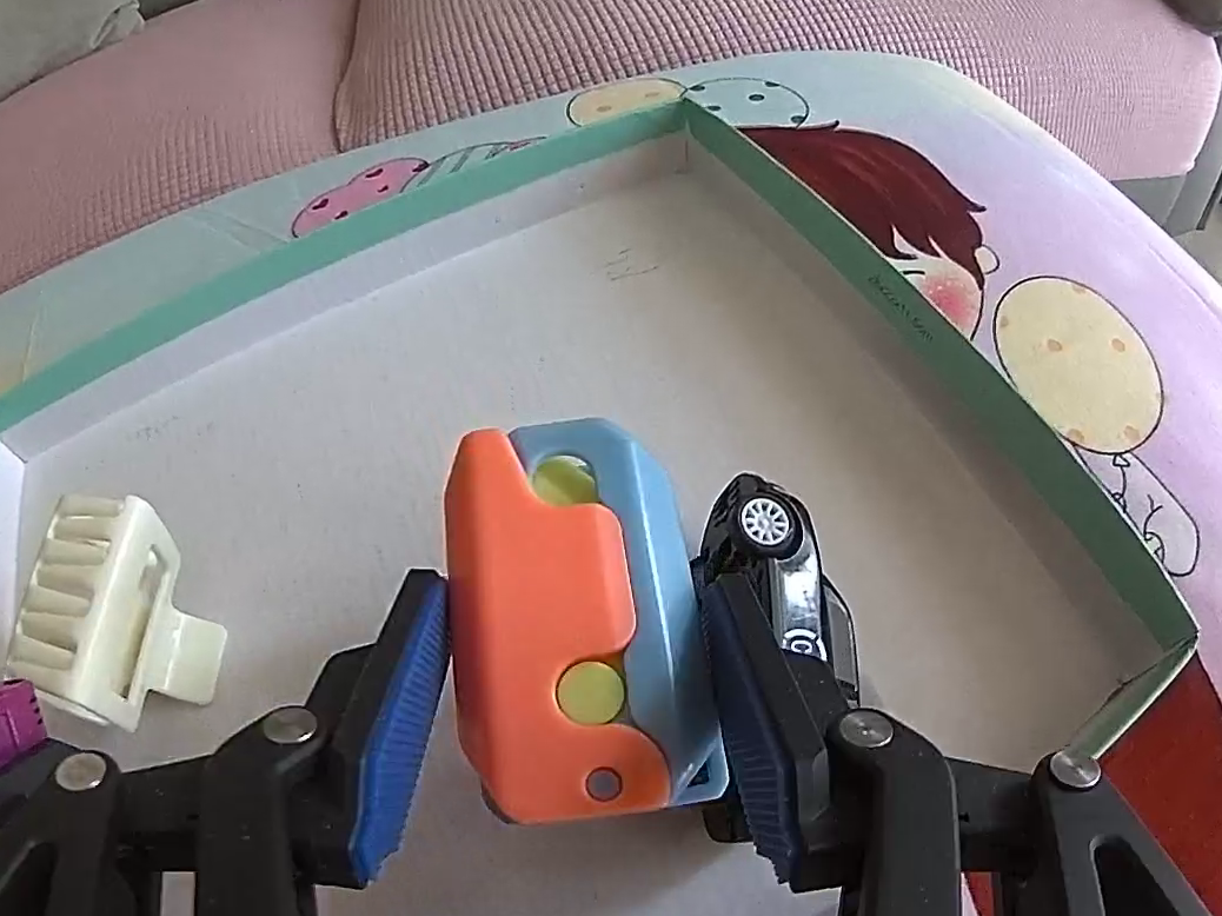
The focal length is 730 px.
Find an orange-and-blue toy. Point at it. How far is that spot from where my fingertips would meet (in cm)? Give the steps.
Where the fingertips would meet: at (575, 601), depth ≈ 12.9 cm
Orange-and-blue toy: at (578, 656), depth ≈ 10.5 cm
Ahead = object depth − fingertip depth = 10.5 − 12.9 = -2.4 cm
Right of the fingertips ≈ 0.0 cm
Down from the fingertips ≈ 0.2 cm
Straight-line distance = √(ahead² + right² + down²) = √((-2.4)² + 0.0² + 0.2²) = 2.4 cm
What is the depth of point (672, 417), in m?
0.192
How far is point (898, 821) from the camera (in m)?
0.060
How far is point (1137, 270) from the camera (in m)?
0.198
